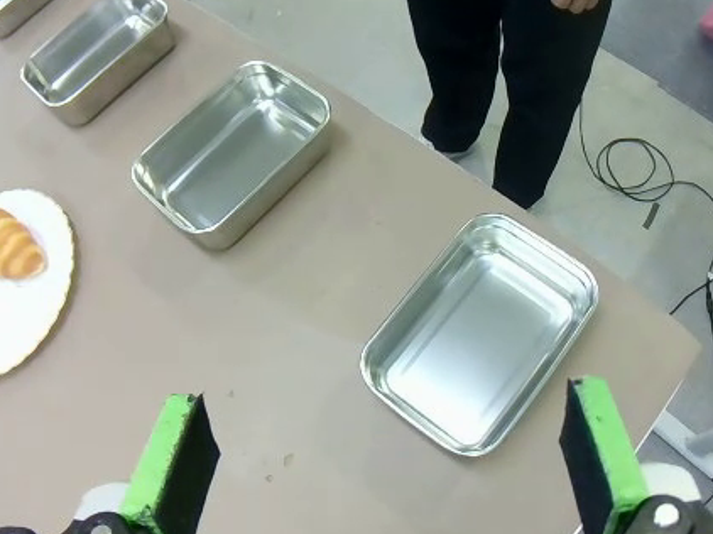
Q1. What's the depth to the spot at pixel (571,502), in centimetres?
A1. 45.0

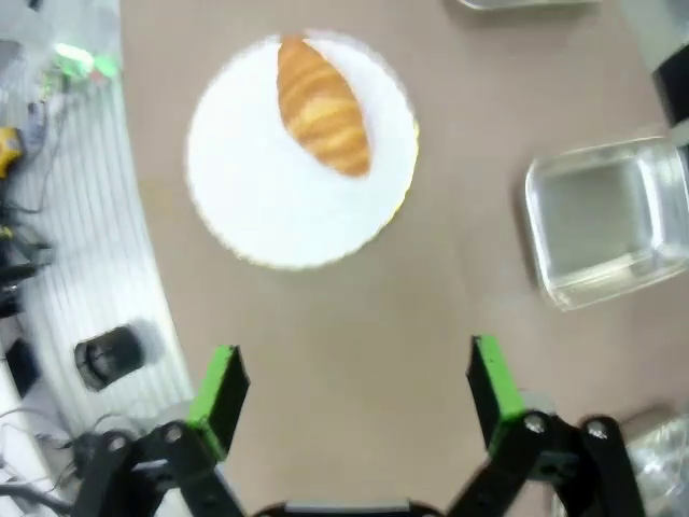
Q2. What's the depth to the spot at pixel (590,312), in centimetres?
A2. 34.0

